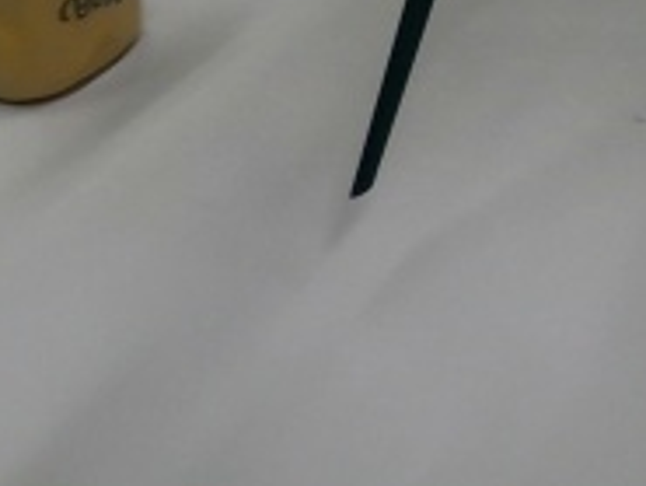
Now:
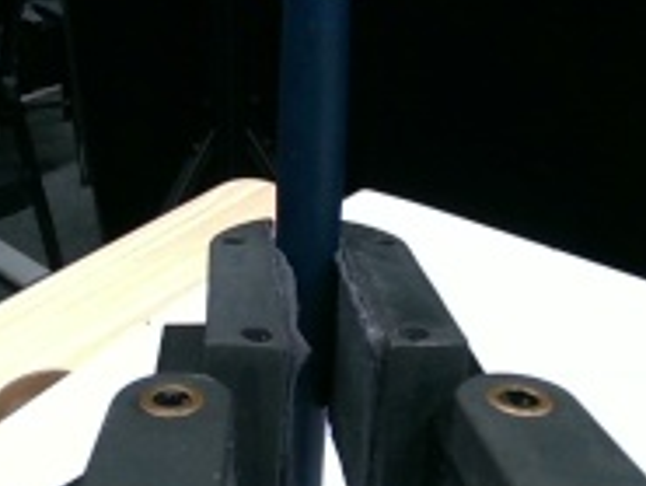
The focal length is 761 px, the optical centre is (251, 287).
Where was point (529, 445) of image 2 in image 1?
on the gripper
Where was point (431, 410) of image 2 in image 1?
on the gripper
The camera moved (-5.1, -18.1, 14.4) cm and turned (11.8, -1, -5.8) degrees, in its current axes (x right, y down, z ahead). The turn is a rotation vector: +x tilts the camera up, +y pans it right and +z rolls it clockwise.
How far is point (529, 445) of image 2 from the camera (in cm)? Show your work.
Match in image 1: it moves with the camera, so can't triangulate
Estimated depth ≈ 6.5 cm
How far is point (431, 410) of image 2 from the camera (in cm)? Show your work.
Match in image 1: it moves with the camera, so can't triangulate
Estimated depth ≈ 7.9 cm
